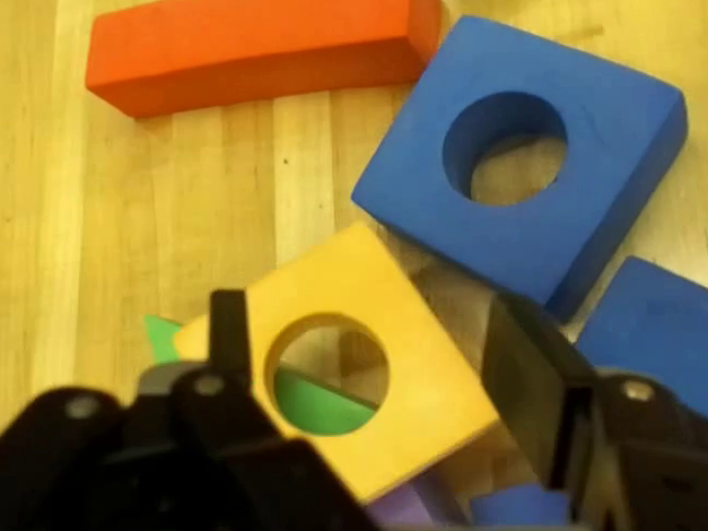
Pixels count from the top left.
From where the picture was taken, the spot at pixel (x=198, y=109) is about 365 millimeters away.
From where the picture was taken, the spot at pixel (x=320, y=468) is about 96 millimeters away.
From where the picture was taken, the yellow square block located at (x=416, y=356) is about 241 millimeters away.
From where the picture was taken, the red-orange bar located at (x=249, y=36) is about 316 millimeters away.
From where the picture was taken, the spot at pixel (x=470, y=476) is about 282 millimeters away.
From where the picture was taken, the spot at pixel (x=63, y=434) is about 103 millimeters away.
